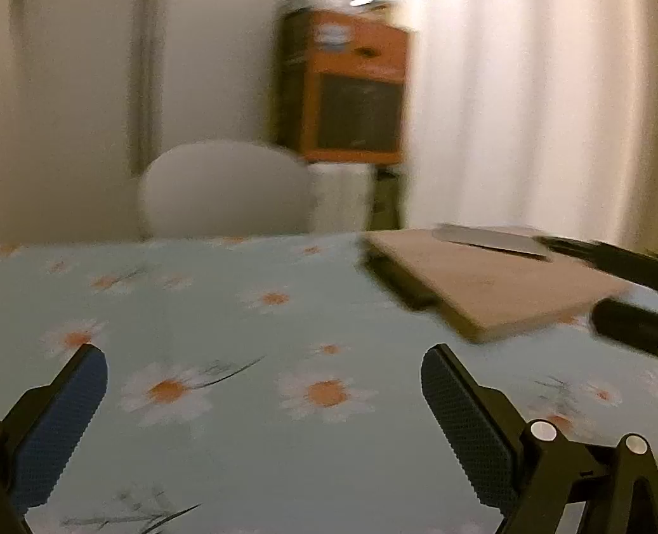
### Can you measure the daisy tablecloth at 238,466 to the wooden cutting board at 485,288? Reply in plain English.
It comes to 0.311 meters.

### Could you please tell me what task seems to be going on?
The gripper is open over the table near a board with a knife on it, but it isn't holding anything, so the exact task isn't clear.

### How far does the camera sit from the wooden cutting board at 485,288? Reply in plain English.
Its depth is about 0.399 meters.

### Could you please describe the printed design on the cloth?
It has white flowers with orange centres, along with some thin dark stems.

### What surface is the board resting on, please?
A table covered with a floral tablecloth.

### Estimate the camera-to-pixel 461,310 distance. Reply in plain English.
Roughly 0.350 meters.

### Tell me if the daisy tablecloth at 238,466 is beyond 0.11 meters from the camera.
yes

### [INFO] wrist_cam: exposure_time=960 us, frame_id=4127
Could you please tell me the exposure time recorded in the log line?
The recorded exposure time is 960 us.

